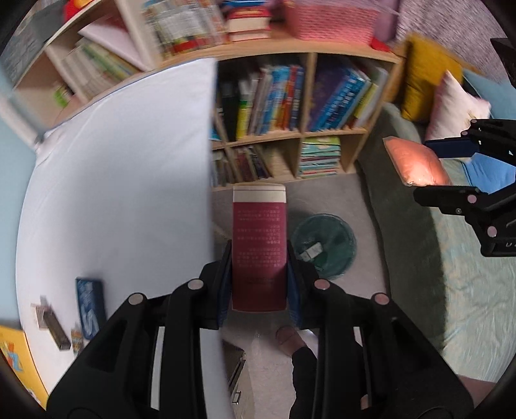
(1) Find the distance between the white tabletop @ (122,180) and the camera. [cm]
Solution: 23.8 cm
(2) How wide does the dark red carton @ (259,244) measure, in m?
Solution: 0.027 m
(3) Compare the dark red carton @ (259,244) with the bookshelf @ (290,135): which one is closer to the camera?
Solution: the dark red carton
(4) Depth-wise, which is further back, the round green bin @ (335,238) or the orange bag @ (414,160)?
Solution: the round green bin
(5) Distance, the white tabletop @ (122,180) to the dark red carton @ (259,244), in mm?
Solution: 250 mm
